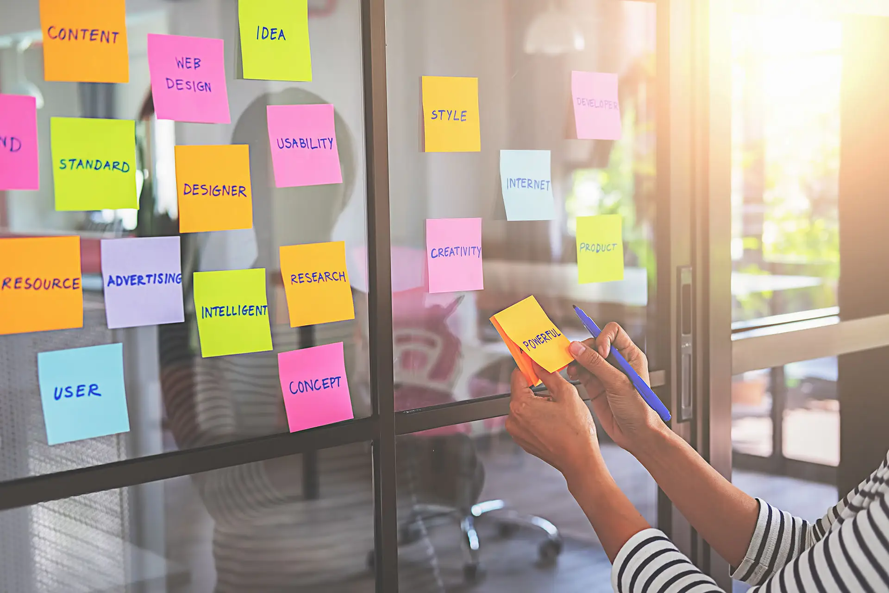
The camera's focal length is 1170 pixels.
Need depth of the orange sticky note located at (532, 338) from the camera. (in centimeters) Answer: approx. 109 centimeters
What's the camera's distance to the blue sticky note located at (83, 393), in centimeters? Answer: approx. 98 centimeters
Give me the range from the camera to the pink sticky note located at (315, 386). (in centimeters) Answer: approx. 110 centimeters
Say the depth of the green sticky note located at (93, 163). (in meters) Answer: approx. 0.97 meters
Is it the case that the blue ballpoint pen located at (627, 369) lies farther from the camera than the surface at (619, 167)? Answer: no
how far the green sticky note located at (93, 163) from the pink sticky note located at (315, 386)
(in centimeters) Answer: approx. 29 centimeters
